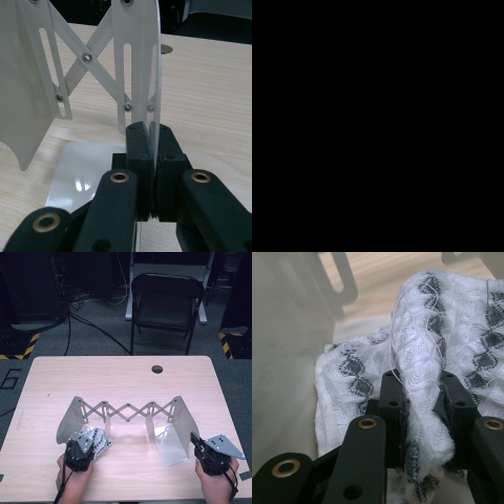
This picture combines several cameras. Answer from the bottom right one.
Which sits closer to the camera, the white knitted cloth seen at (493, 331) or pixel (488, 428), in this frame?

pixel (488, 428)

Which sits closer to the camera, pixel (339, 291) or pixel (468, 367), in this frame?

pixel (468, 367)

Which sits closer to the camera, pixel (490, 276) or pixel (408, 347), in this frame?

pixel (408, 347)

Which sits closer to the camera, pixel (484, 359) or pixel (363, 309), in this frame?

pixel (484, 359)

